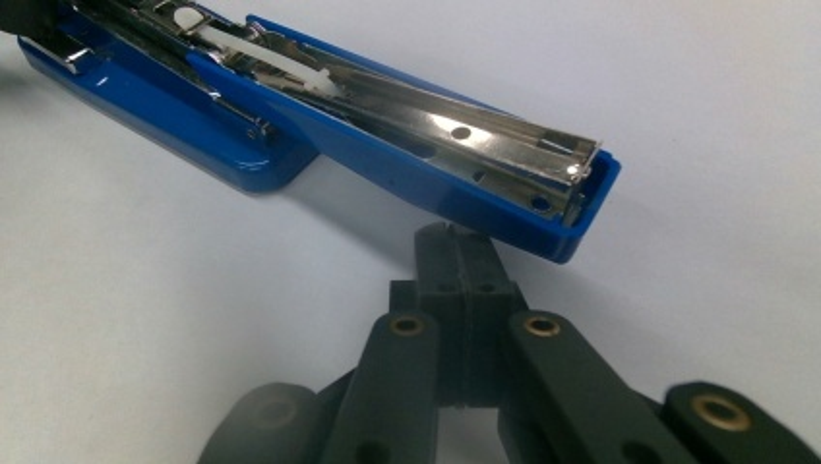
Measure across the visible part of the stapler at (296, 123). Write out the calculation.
Physical span ≈ 4.5 cm
Opposite edges: (272, 190), (326, 43)
Span in the image = √((326 - 272)² + (190 - 43)²) = 157 px
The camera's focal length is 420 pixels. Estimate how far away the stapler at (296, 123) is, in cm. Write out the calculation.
Distance = focal length · physical span / span in the image = 420 · 4.5 / 157 = 12.0 cm
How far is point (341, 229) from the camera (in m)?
0.123
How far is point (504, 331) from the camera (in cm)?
6.9
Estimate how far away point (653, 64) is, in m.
0.161
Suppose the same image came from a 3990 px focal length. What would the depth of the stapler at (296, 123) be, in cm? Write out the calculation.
Distance = focal length · physical span / span in the image = 3990 · 4.5 / 157 = 114.4 cm
